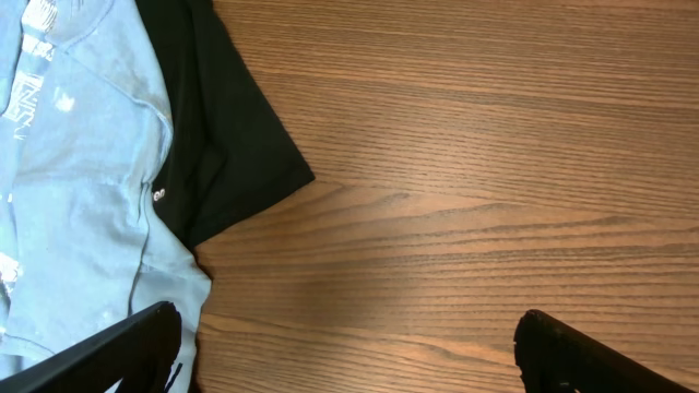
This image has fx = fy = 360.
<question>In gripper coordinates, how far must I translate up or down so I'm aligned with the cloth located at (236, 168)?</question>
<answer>Down: 3.8 cm.</answer>
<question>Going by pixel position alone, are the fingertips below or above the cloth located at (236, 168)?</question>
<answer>Below.</answer>
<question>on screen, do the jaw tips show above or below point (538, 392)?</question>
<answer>Above.</answer>
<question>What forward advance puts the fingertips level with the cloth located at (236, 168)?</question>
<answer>20.8 cm.</answer>
